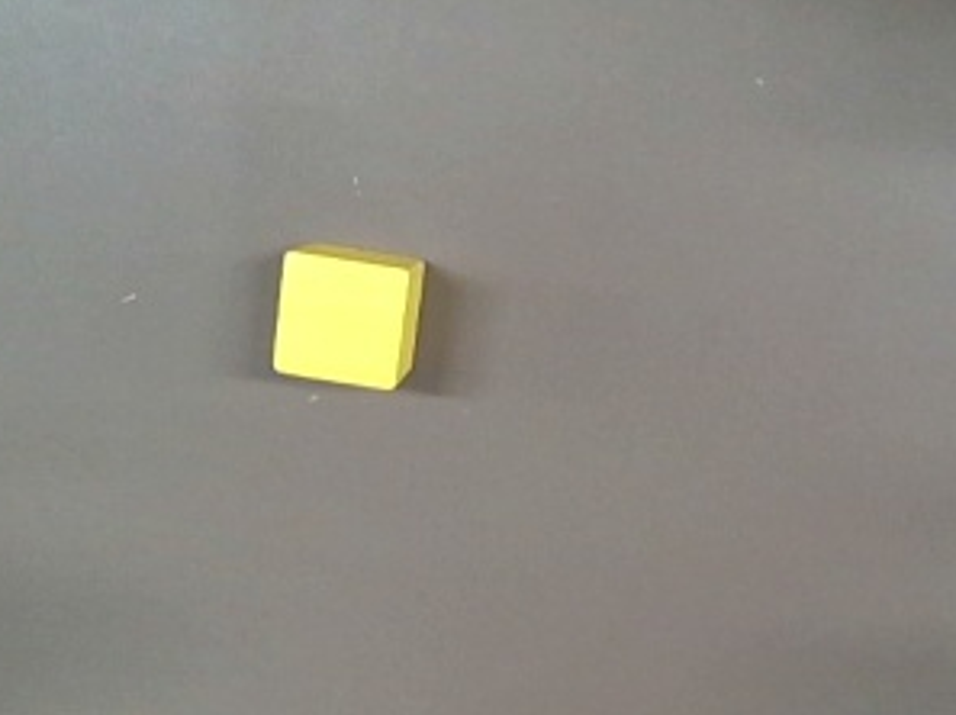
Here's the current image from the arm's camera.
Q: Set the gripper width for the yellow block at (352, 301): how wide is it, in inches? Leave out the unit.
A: 2.1
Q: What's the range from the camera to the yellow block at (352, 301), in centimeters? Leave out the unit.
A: 49.1
